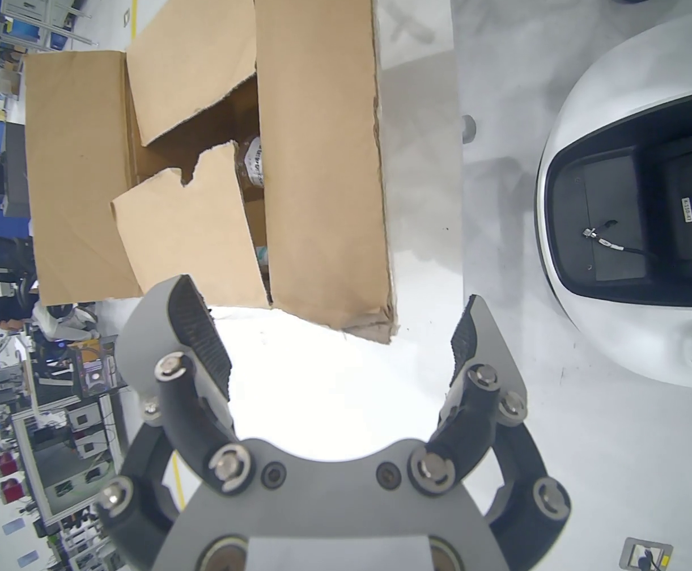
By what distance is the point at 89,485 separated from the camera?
241.3cm

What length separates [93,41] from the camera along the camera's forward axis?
90.96 inches

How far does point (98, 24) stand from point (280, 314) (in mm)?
3917

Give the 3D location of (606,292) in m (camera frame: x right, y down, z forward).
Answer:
(0.435, 0.012, 0.444)

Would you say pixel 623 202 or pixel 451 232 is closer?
pixel 451 232

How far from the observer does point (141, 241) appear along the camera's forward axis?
29.0cm

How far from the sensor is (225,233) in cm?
20.6

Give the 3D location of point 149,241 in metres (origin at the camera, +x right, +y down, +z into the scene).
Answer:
(-0.213, -0.047, 0.280)

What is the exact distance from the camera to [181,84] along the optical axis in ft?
0.84

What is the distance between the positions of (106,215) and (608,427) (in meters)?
1.14

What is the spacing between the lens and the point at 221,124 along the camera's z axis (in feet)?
1.30

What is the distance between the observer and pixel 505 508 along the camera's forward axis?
67 mm

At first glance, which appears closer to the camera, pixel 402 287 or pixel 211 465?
pixel 211 465

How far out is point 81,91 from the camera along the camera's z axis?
28.5 cm

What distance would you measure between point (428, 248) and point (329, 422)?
0.949 feet

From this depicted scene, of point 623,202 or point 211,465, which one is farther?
point 623,202

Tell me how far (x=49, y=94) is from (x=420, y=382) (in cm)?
56.2

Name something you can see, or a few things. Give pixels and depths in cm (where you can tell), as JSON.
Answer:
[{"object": "bottle", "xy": [252, 165], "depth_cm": 33.5}, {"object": "box", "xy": [316, 153]}]
